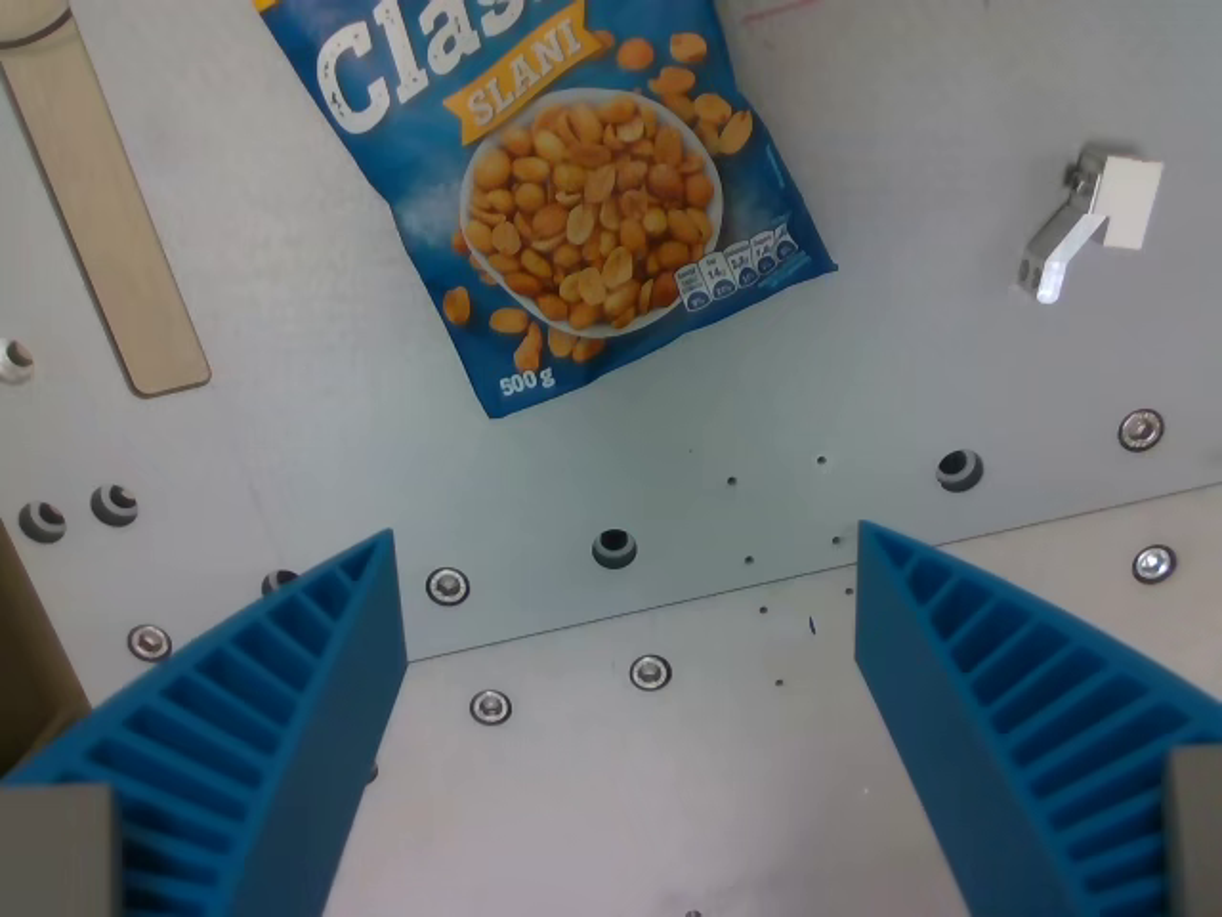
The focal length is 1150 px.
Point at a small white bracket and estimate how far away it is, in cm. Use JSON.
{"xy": [1089, 220], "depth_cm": 33.1}
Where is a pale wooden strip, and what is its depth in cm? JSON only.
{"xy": [105, 213], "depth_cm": 33.4}
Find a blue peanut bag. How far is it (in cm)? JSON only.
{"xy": [554, 190], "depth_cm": 32.3}
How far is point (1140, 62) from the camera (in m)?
0.323
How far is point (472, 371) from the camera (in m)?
0.350
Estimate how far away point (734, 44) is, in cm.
31.9
